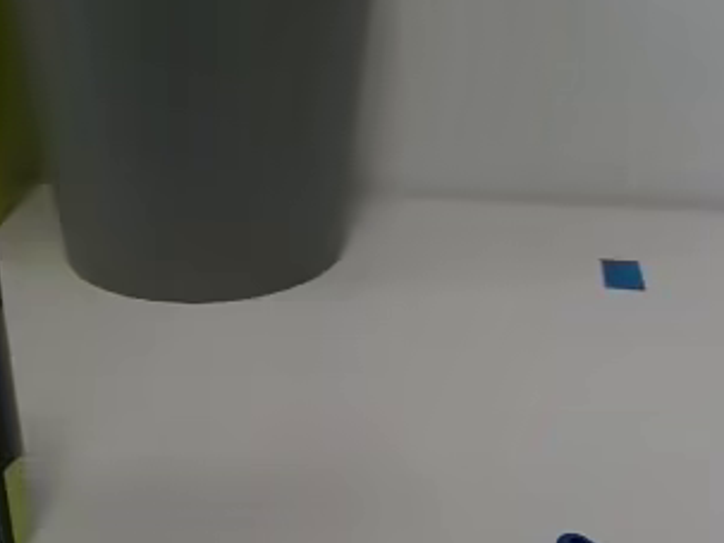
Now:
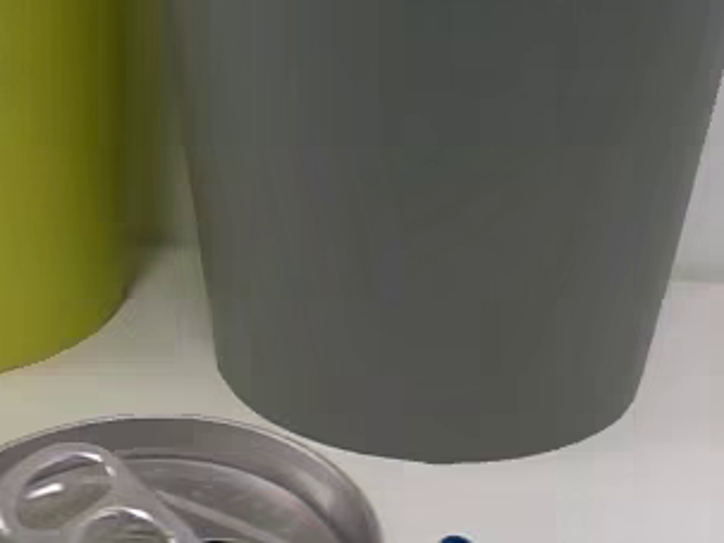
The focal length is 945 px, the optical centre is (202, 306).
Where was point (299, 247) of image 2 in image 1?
[104, 166]
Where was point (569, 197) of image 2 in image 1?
[261, 132]
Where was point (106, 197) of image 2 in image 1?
out of view
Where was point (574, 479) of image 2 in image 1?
[278, 308]
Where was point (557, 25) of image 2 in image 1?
[240, 29]
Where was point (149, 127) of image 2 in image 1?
[22, 93]
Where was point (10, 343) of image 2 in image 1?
out of view
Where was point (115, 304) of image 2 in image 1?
out of view
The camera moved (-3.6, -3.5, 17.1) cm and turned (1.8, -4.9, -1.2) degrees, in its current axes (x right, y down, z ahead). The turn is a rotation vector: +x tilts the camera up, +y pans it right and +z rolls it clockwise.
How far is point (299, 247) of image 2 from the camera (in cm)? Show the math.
Same point in image 1: (104, 166)
Lens distortion: small
Without the rotation = (104, 166) rotated by (-1.8, 4.9, 1.2) degrees = (188, 196)
Parallax in x = 188 - 299 = -111 px
Pixels from centre = 188 - 202 = -14 px
Depth = (focal length · move right - pixels from centre · move ahead) / parallax = (945 · (-3.6) - (-14) · 17.1) / (-111) = (-3402 - (-239.4)) / (-111) = -3162.6 / (-111) = 28.5 cm
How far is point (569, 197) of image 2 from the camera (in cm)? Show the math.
Same point in image 1: (261, 132)
Lens distortion: small
Without the rotation = (261, 132) rotated by (-1.8, 4.9, 1.2) degrees = (346, 163)
Parallax in x = 346 - 569 = -223 px
Pixels from centre = 346 - 202 = 144 px
Depth = (focal length · move right - pixels from centre · move ahead) / parallax = (945 · (-3.6) - 144 · 17.1) / (-223) = (-3402 - 2462.4) / (-223) = -5864.4 / (-223) = 26.3 cm
